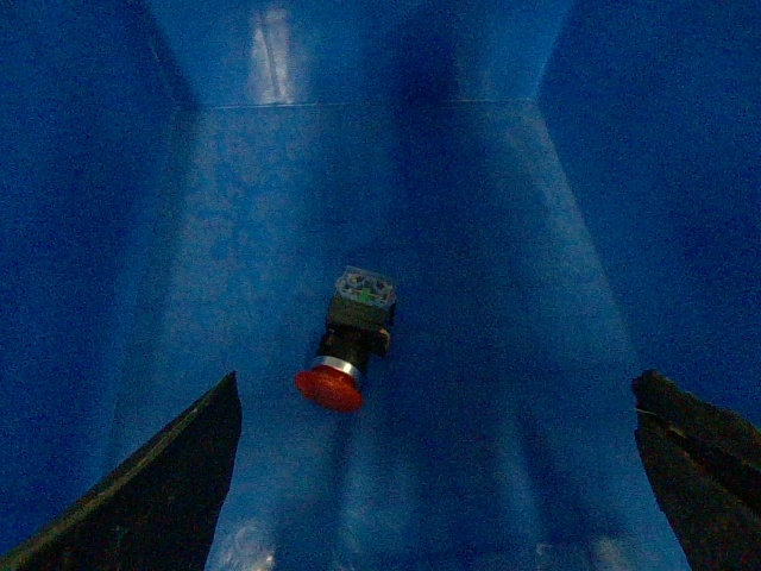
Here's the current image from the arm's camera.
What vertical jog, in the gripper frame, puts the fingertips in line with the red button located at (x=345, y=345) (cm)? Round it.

The TCP, moving up or down in the gripper's frame to center on the red button located at (x=345, y=345), needs to go 8 cm down.

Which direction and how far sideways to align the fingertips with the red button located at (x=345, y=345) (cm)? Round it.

The sideways correction needed to align the end effector with the red button located at (x=345, y=345) is 3 cm to the left.

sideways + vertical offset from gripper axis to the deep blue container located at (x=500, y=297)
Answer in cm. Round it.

The alignment correction needed for the deep blue container located at (x=500, y=297) in the gripper's frame is 6 cm to the right and 9 cm down.

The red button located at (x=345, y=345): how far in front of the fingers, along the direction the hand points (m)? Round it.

The remaining forward travel before the fingers are even with the red button located at (x=345, y=345) is 0.13 m.

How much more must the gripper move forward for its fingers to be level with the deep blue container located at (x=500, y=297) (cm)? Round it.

The forward distance from the fingertips along the gripper's axis to the deep blue container located at (x=500, y=297) is 20 cm.

